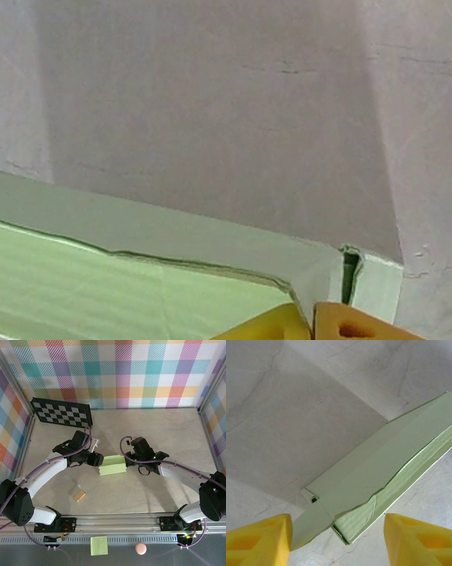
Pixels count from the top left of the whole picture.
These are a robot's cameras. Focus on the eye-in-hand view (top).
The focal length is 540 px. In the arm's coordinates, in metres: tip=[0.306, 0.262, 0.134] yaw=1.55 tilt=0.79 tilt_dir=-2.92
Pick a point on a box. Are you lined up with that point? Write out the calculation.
Box: at (78, 262)
Going straight down, the gripper lands at: (385, 316)
Offset right in the picture ≈ -0.065 m
Offset up in the picture ≈ 0.016 m
Picture right, in the arm's axes = (cos(yaw), sin(yaw)) = (cos(1.55), sin(1.55)) = (0.021, 1.000)
Picture up, in the arm's axes = (-sin(yaw), cos(yaw)) = (-1.000, 0.021)
Move = offset right × picture right + offset up × picture up = -0.065 × (0.021, 1.000) + 0.016 × (-1.000, 0.021) = (-0.017, -0.065) m
Target = tip + move = (0.306, 0.262) + (-0.017, -0.065) = (0.289, 0.197) m
Length of the move = √((-0.017)² + (-0.065)²) = 0.067 m
Lined up (within 0.02 m)? 0.067 ≥ 0.02, so no
